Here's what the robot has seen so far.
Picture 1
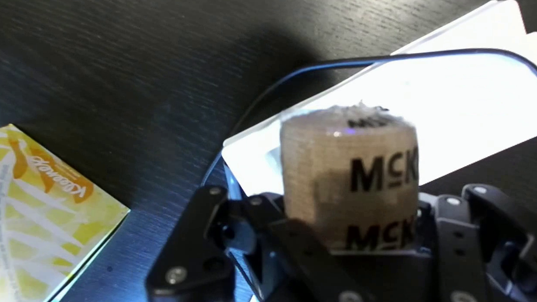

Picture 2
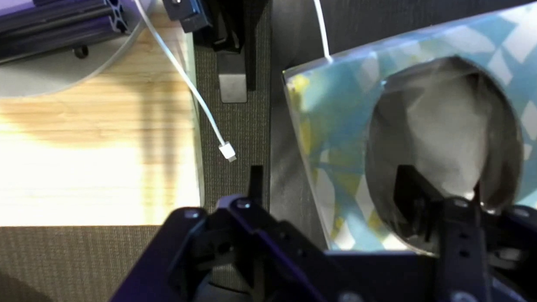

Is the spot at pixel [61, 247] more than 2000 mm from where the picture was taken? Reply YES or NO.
NO

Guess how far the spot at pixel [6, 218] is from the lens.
Somewhere near 281 mm.

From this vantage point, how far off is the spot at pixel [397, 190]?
Roughly 163 mm.

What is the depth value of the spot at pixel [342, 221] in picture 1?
Somewhere near 111 mm.

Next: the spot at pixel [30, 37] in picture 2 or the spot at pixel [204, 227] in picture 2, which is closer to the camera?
It's the spot at pixel [204, 227] in picture 2.

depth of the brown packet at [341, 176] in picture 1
The depth is 108 mm.

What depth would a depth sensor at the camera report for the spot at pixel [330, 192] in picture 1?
Close to 110 mm.

